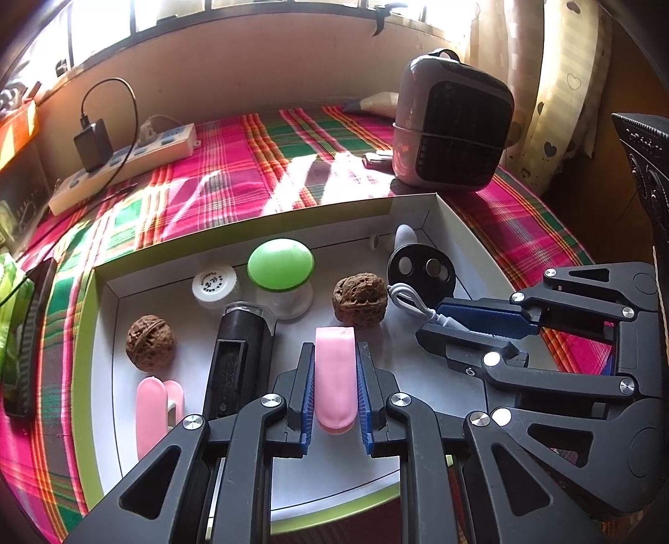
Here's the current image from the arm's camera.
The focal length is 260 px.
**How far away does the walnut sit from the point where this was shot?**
roughly 12.2cm

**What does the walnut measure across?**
roughly 2.8cm

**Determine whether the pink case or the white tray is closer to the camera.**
the pink case

